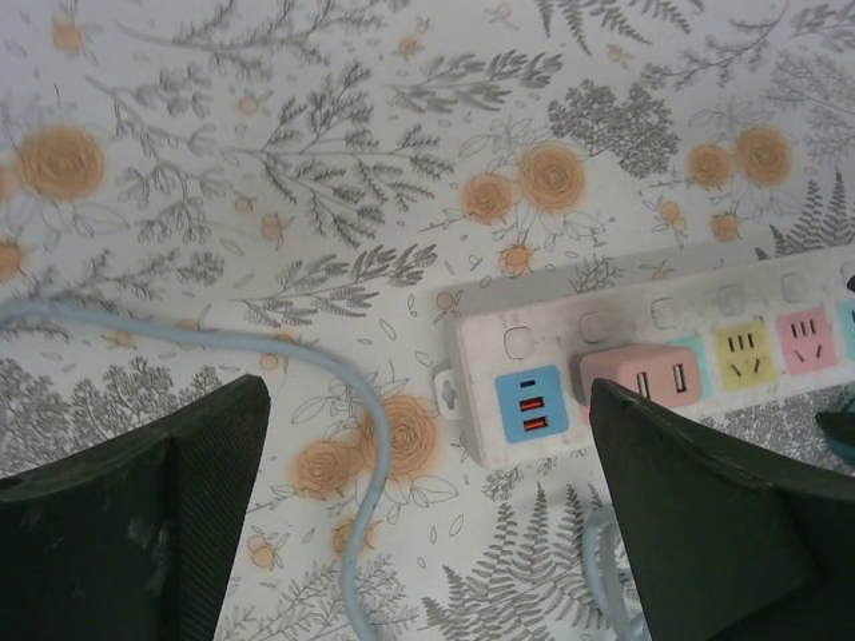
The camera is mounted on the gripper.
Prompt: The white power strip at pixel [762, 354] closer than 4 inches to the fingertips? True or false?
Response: False.

